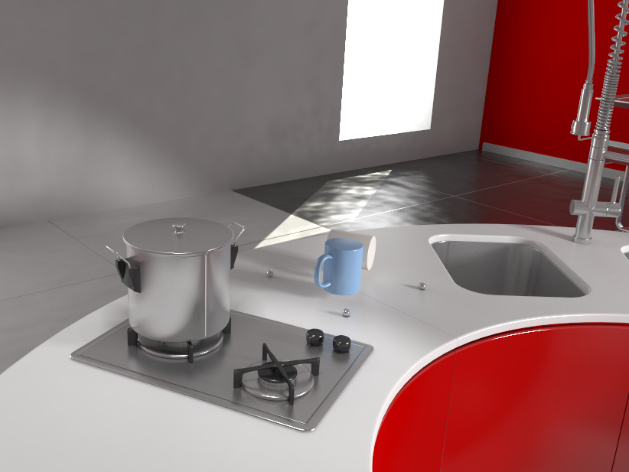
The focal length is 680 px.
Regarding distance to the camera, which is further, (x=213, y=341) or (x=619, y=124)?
(x=619, y=124)

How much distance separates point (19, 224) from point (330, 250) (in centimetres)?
360

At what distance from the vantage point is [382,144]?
21.6 feet

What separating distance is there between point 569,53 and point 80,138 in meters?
4.76

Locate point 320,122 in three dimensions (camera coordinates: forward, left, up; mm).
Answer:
(5952, -50, 996)

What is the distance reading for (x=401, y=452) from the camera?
1233 millimetres

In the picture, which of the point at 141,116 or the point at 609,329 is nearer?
the point at 609,329

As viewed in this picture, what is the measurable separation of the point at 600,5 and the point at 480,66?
1.31 metres

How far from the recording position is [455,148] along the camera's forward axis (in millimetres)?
7392

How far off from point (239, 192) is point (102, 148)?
1.21 metres

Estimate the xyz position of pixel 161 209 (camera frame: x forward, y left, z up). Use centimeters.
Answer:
(491, 111, 20)

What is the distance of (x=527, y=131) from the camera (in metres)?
7.19

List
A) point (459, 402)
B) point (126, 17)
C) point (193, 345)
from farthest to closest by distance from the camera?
point (126, 17) > point (459, 402) > point (193, 345)

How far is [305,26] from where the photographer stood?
218 inches

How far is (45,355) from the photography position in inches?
45.3

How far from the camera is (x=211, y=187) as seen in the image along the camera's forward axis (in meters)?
5.36

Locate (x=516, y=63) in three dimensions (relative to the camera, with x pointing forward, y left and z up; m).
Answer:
(7.14, -2.12, 1.80)

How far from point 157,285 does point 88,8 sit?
3.76m

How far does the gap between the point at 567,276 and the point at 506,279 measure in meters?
0.26

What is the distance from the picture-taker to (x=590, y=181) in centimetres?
183

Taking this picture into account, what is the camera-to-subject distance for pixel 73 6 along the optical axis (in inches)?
167

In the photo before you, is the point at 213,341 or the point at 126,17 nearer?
the point at 213,341

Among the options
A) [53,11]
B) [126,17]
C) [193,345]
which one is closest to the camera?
[193,345]
